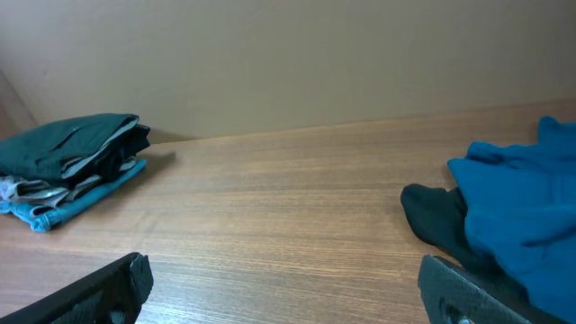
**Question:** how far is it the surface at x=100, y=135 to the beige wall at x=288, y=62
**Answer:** 0.402m

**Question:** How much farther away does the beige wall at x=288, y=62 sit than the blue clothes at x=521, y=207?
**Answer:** 0.273m

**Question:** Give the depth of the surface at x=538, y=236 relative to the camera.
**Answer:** 0.263m

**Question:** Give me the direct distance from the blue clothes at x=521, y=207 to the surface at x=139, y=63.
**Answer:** 0.736m

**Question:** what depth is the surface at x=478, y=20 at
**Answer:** 0.455m

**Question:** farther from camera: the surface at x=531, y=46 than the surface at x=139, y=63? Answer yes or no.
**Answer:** no

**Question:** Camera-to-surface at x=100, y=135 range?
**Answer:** 0.579m

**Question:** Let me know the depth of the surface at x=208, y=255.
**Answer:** 0.373m

